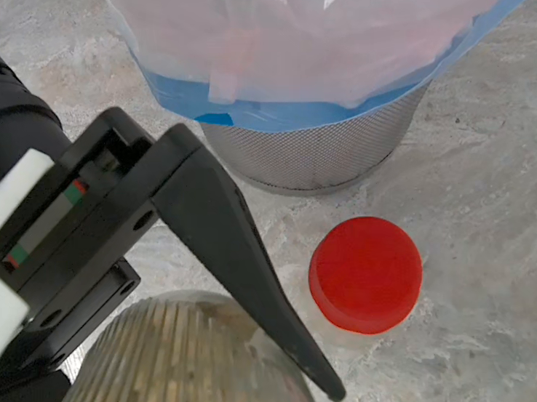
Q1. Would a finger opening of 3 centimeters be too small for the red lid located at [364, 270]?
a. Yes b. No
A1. a

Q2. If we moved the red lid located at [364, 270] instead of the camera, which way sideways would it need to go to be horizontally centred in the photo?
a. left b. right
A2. a

